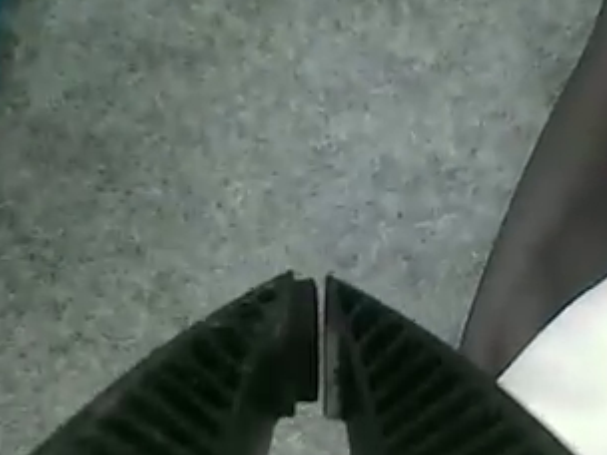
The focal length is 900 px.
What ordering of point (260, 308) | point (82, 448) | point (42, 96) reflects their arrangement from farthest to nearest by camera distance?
point (42, 96) → point (260, 308) → point (82, 448)

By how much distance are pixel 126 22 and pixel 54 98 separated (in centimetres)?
2.5

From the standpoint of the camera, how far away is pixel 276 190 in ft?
0.72

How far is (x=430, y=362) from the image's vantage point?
113 millimetres

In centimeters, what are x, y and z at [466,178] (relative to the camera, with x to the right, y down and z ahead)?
(4.0, -1.2, 21.9)

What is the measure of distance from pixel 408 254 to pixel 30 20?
10.4cm

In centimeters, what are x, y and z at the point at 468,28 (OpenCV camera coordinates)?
(3.8, -4.6, 20.7)

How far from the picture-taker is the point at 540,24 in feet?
0.68

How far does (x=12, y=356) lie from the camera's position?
0.23 meters

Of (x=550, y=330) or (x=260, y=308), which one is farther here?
(x=550, y=330)

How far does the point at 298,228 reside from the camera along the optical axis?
0.22 metres

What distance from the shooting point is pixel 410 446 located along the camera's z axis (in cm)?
10.0

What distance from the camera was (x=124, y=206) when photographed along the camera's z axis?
222 millimetres

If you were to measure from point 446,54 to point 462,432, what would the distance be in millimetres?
126

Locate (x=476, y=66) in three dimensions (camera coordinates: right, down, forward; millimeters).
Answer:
(41, -38, 210)

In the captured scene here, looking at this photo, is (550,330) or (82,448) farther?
(550,330)

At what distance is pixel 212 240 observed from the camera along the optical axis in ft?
0.74

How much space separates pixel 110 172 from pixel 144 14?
38 millimetres

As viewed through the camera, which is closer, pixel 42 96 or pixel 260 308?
pixel 260 308

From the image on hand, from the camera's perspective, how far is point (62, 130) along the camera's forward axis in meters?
0.22

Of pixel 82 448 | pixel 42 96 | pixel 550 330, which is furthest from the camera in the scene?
pixel 42 96

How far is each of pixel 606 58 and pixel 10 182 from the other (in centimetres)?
14.0
